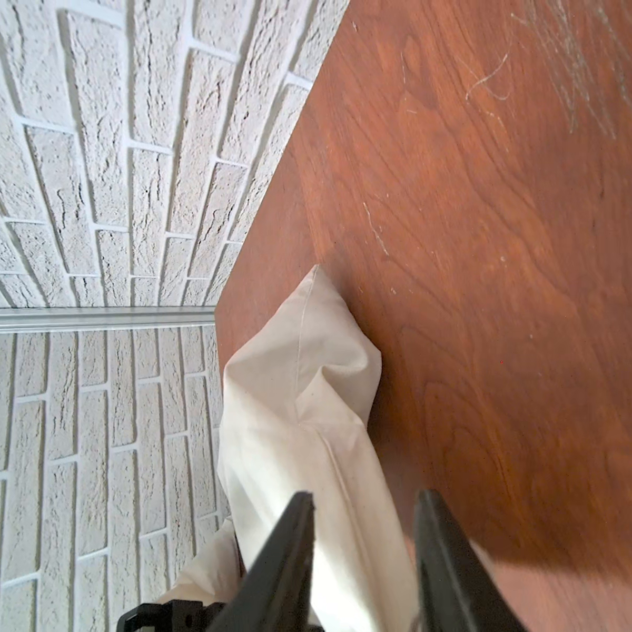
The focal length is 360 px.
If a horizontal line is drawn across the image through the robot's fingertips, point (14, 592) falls below it.
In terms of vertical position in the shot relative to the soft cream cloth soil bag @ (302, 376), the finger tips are further down.
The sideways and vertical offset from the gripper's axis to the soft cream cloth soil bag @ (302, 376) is 4.2 cm to the left and 4.5 cm down.
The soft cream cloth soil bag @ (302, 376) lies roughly 13.3 cm from the fingertips.
